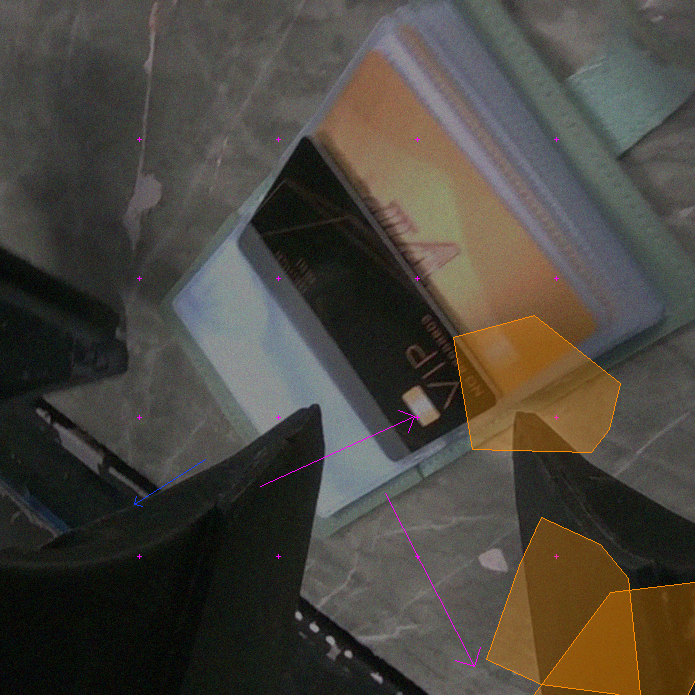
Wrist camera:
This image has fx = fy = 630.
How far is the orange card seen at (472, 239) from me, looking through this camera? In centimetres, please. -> From where the picture was taken, the orange card seen at (472, 239) is about 15.2 cm away.
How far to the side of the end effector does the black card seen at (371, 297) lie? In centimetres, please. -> The side offset from the fingertips to the black card seen at (371, 297) works out to 1.3 cm left.
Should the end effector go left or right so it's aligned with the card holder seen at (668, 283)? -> With the gripper as reference, the card holder seen at (668, 283) sits to the right.
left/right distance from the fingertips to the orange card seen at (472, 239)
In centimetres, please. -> Laterally, the orange card seen at (472, 239) lies away from the gripper tips by 1.4 cm right.
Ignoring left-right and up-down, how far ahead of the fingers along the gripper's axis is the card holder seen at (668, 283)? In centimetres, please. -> Measured along the approach axis, the fingertips are short of the card holder seen at (668, 283) by 2.6 cm.
